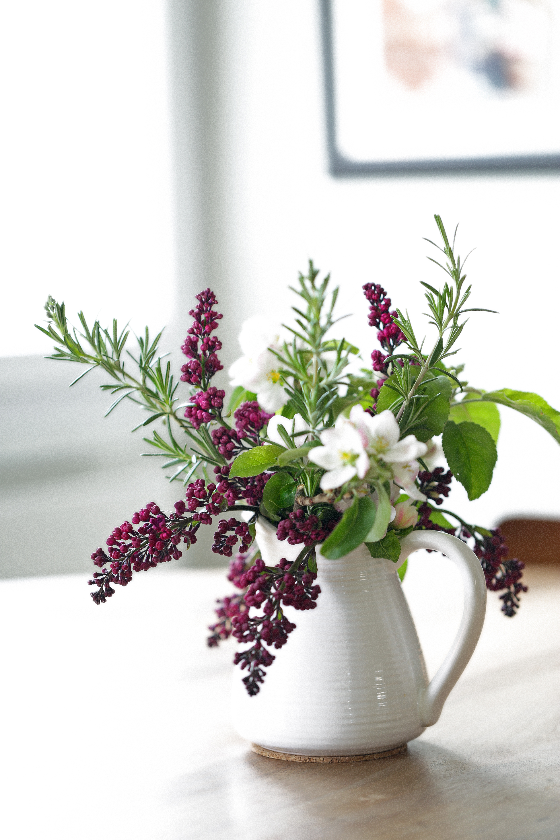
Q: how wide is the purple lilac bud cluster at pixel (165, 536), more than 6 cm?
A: No.
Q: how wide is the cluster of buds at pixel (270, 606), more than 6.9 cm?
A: No.
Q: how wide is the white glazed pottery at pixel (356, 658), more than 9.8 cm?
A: Yes.
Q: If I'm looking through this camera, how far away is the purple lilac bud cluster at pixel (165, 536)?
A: Around 90.2 cm.
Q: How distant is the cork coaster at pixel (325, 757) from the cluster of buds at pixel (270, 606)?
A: Around 15.2 cm.
